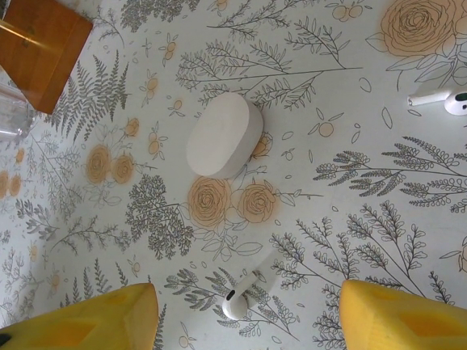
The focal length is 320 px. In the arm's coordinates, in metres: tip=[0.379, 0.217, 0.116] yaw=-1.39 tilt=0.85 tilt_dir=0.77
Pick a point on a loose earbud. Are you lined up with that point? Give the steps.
Loose earbud: pixel (234, 303)
Spot straight below the gripper: (342, 275)
Error right in the picture ≈ -0.067 m
Error up in the picture ≈ -0.018 m
Picture right, in the arm's axes = (cos(yaw), sin(yaw)) = (cos(-1.39), sin(-1.39)) = (0.180, -0.984)
Picture up, in the arm's axes = (-sin(yaw), cos(yaw)) = (0.984, 0.180)
Move = error right * picture right + error up * picture up = -0.067 * (0.180, -0.984) + (-0.018) * (0.984, 0.180) = (-0.030, 0.063) m
New position = tip + move = (0.379, 0.217) + (-0.030, 0.063) = (0.349, 0.280) m
Length of the move = sqrt((-0.030)^2 + 0.063^2) = 0.070 m
Lined up (within 0.02 m)? 0.070 >= 0.02, so no
